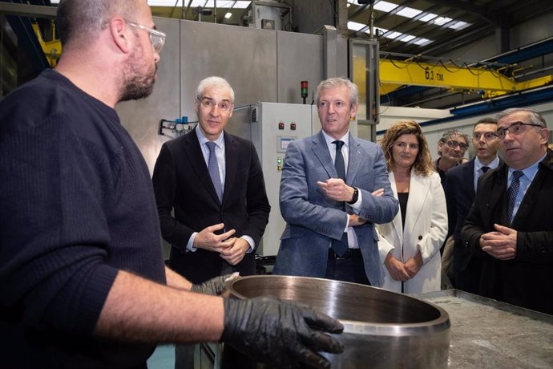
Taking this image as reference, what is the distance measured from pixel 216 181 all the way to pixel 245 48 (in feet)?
8.83

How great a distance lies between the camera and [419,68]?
6734 mm

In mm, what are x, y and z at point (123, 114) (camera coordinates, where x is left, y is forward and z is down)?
(1328, 3816, -607)

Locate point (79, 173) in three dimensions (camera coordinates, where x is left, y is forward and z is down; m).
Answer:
(0.30, 0.68, -0.02)

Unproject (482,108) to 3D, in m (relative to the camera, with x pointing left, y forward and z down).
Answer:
(-3.22, 6.92, -1.19)

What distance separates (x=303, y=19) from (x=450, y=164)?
247cm

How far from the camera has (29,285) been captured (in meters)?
0.62

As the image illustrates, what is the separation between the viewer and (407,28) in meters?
9.84

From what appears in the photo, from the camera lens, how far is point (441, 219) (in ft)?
7.66

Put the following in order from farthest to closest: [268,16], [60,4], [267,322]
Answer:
1. [268,16]
2. [60,4]
3. [267,322]

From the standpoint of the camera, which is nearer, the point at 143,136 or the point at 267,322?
the point at 267,322

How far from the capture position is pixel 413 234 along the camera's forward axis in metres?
2.26

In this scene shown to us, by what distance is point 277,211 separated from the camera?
12.4 ft

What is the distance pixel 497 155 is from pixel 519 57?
5182 mm

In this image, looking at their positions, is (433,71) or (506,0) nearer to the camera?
(433,71)

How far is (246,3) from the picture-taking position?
8.21 metres

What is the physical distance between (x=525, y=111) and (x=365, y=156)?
0.90 m

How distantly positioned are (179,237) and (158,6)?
7831 mm

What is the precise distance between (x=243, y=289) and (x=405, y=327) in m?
0.37

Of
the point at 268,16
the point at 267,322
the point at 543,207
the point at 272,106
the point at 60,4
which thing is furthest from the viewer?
the point at 268,16

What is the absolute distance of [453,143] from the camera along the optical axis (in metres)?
3.59

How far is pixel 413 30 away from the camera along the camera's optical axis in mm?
9961
